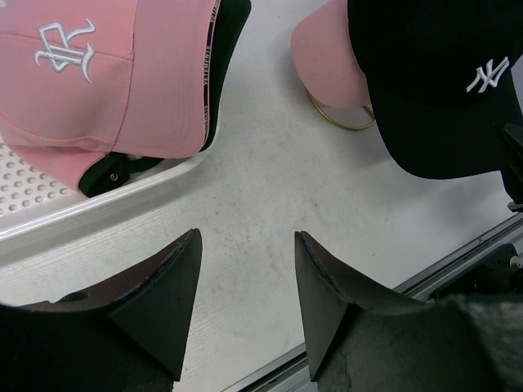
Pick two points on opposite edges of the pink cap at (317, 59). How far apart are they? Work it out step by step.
True size ~ 6.6 cm
Edge pixels: (295, 65), (352, 51)
Size in pixels = sqrt((352 - 295)**2 + (65 - 51)**2) = 59 px
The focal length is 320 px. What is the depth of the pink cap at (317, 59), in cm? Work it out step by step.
Depth = focal length * true size / size in pixels = 320 * 6.6 / 59 = 35.8 cm
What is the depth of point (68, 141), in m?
0.290
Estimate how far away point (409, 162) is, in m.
0.359
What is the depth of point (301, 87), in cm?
46.4
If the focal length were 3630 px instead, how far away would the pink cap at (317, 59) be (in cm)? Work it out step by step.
Depth = focal length * true size / size in pixels = 3630 * 6.6 / 59 = 406.1 cm
